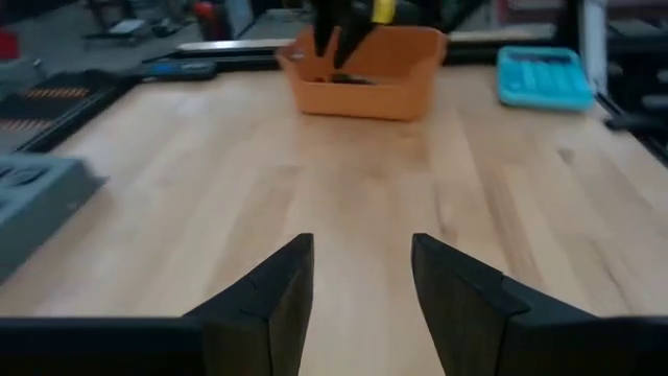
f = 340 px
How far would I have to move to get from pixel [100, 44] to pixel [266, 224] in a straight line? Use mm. ~4219 millimeters
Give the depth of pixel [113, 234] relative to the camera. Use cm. ~32.9 centimeters
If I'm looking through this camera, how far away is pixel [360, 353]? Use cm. ~22.9 centimeters
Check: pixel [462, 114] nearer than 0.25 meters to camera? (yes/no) no
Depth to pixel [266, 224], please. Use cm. ~32.7 centimeters
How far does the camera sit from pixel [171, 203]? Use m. ~0.359 meters
